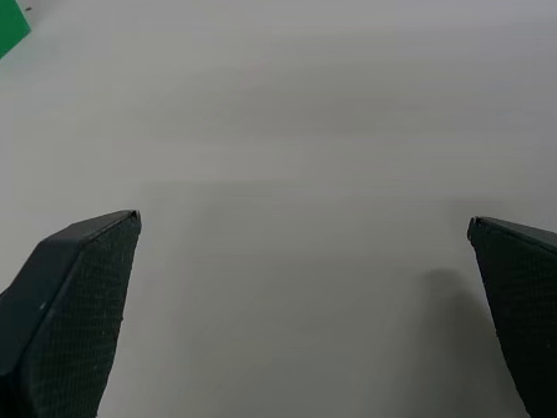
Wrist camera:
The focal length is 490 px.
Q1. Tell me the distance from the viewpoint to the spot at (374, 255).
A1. approximately 0.114 m

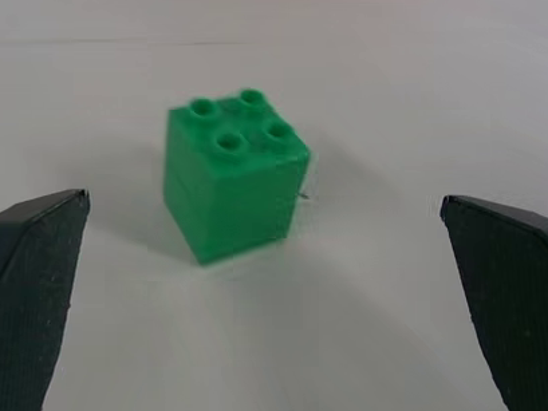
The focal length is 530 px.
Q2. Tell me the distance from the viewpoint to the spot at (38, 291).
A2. approximately 0.073 m

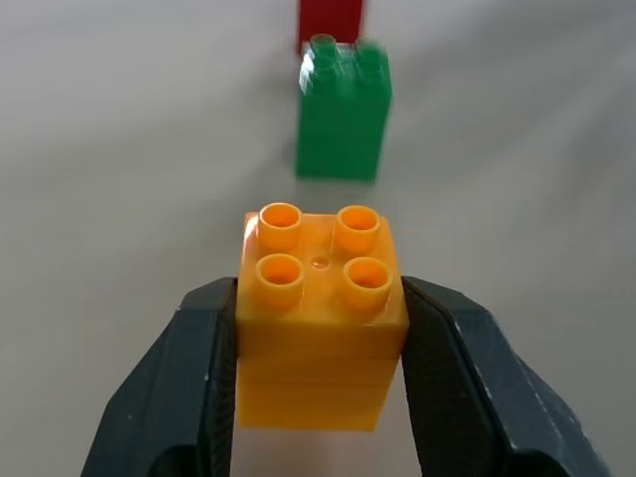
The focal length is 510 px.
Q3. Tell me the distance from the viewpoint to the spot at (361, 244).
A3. approximately 0.100 m

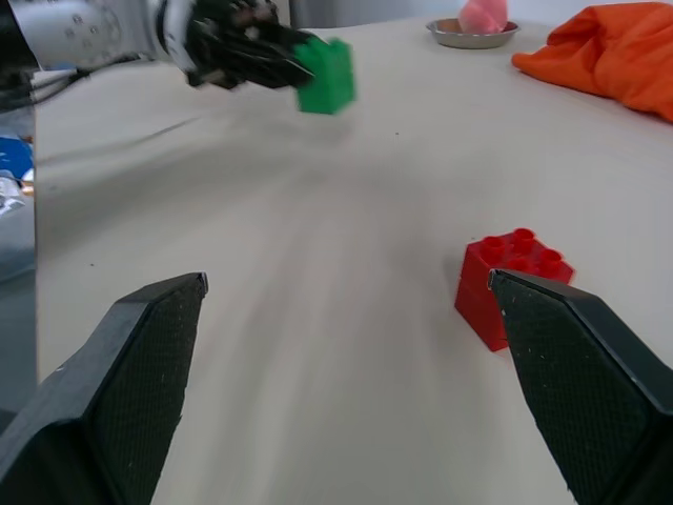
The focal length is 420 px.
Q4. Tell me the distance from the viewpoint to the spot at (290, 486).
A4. approximately 0.138 m

